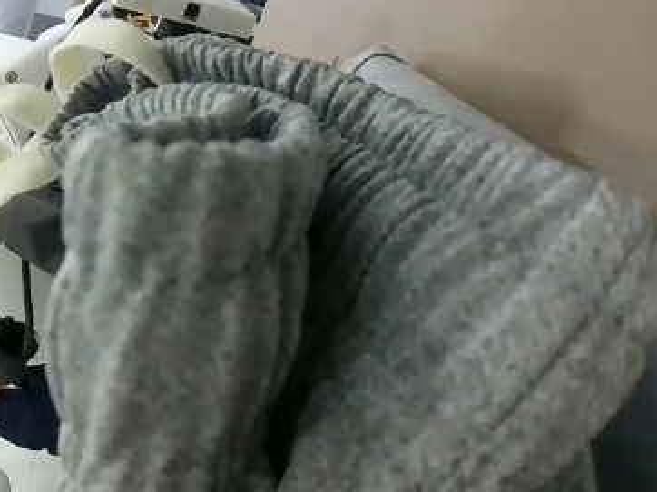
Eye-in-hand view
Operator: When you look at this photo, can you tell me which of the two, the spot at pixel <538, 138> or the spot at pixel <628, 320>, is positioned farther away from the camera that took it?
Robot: The farther one is the spot at pixel <538, 138>.
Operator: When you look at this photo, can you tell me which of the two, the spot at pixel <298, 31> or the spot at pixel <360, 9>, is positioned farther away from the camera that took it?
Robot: The farther one is the spot at pixel <298, 31>.
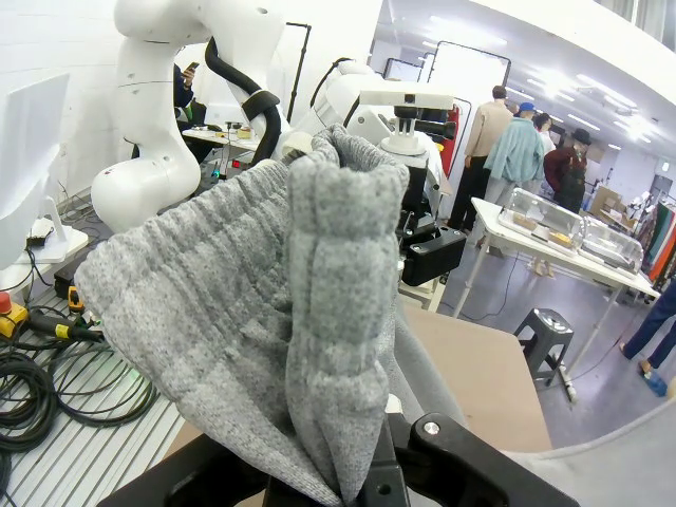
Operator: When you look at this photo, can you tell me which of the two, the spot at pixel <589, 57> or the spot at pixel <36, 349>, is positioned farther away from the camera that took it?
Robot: The farther one is the spot at pixel <589, 57>.
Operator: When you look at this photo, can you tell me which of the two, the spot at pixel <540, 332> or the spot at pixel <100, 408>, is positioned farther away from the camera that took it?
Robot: The farther one is the spot at pixel <540, 332>.
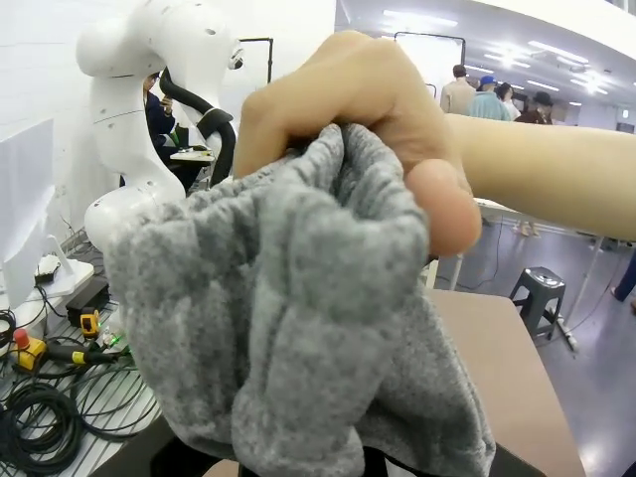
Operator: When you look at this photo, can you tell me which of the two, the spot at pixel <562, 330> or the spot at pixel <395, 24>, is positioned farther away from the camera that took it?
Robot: The farther one is the spot at pixel <395, 24>.
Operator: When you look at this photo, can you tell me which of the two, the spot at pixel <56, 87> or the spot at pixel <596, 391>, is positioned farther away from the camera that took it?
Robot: The farther one is the spot at pixel <56, 87>.
